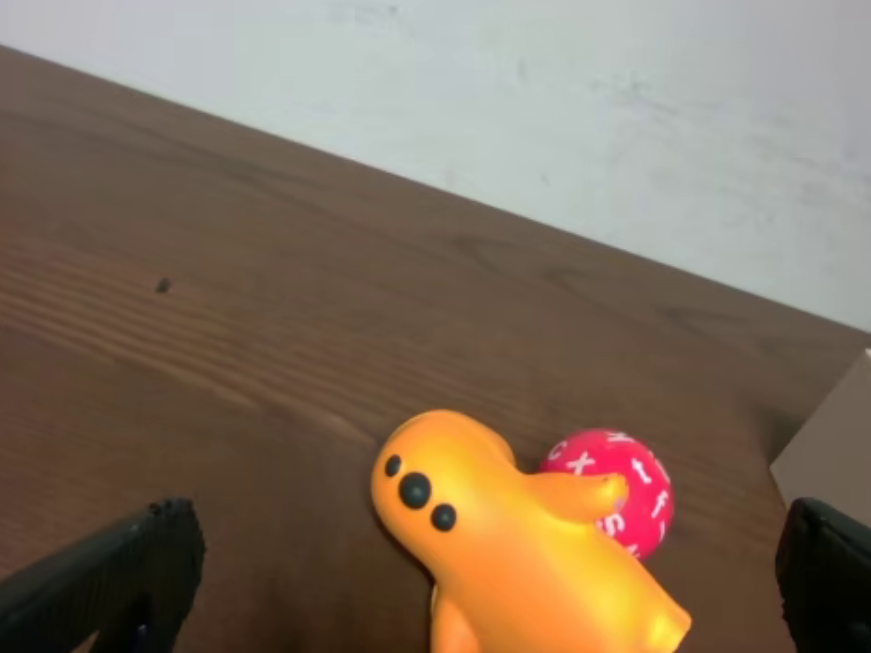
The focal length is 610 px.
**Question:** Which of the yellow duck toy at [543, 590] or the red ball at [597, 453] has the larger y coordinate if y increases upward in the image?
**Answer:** the red ball

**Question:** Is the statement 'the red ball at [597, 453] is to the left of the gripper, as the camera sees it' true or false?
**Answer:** false

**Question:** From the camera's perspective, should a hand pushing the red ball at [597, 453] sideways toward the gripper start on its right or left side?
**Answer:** right

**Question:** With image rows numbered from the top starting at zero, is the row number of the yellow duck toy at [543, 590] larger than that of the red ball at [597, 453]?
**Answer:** yes

